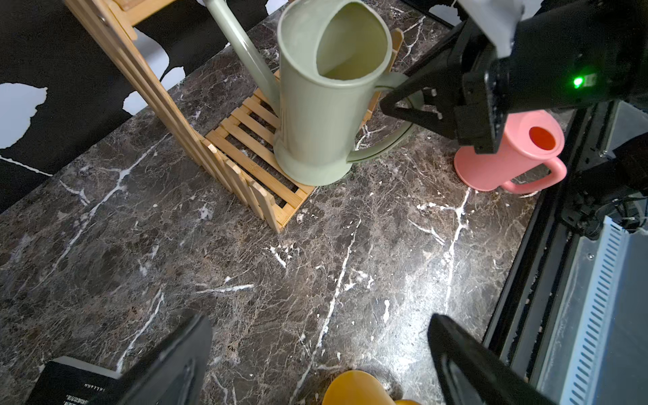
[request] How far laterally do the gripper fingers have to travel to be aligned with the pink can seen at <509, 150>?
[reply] 28.5 centimeters right
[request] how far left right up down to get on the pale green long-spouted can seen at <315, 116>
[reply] 0.3 centimeters left, 5.0 centimeters up
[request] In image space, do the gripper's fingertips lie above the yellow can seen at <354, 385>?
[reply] yes
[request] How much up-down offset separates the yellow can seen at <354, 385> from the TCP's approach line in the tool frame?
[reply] 22.7 centimeters down
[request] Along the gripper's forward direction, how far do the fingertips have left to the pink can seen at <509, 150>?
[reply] about 26.7 centimeters
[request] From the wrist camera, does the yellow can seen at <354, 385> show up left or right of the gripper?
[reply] right
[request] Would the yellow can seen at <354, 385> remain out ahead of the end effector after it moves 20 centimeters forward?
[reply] no
